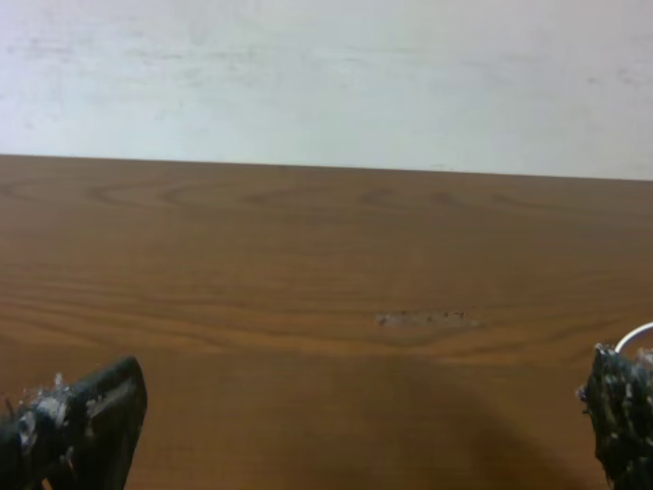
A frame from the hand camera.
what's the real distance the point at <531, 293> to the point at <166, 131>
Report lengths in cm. Around 49.7cm.
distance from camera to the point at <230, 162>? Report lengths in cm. Around 62.1cm.
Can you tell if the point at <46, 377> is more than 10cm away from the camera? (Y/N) Y.
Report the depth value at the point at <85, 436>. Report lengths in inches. Around 3.1in.
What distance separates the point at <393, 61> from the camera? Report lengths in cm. Around 52.9cm.
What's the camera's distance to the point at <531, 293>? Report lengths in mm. Around 382mm.
